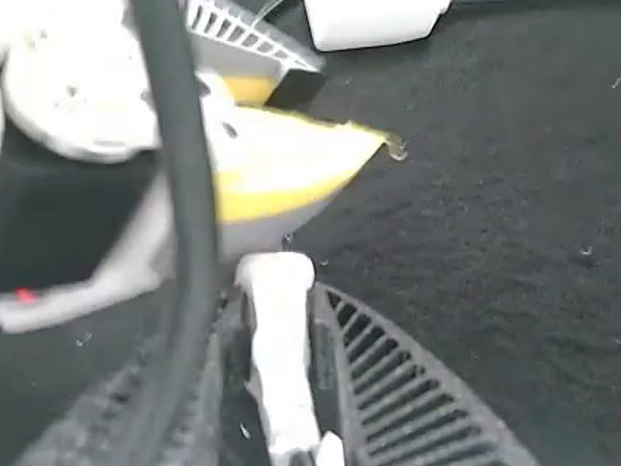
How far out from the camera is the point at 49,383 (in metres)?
0.214

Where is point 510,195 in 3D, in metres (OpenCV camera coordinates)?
(0.074, -0.014, 0.243)

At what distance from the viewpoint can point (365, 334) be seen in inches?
4.47

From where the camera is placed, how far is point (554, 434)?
0.213 metres

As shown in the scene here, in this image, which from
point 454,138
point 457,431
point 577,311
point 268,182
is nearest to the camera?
point 457,431

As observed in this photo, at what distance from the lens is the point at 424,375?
101 mm

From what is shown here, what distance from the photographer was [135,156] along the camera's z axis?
0.098 metres

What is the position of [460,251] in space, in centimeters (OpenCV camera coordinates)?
(5.3, 0.6, 23.4)

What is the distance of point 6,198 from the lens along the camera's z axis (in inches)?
3.65

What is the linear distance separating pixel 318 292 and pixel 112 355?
0.379ft

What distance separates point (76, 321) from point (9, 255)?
129 millimetres

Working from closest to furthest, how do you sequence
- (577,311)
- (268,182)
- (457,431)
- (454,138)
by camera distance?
1. (457,431)
2. (268,182)
3. (577,311)
4. (454,138)

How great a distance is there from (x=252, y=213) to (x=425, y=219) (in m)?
0.133

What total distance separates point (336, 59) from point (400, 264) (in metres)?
0.088

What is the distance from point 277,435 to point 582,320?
5.84 inches

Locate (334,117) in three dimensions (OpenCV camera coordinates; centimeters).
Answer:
(0.9, -4.4, 25.1)

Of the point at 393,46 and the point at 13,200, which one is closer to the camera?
the point at 13,200

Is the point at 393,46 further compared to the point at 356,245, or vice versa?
the point at 393,46

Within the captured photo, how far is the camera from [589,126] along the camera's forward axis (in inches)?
10.01

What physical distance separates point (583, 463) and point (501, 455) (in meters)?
0.146

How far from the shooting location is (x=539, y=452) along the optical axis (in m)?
0.211

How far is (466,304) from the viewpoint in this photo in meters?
0.227
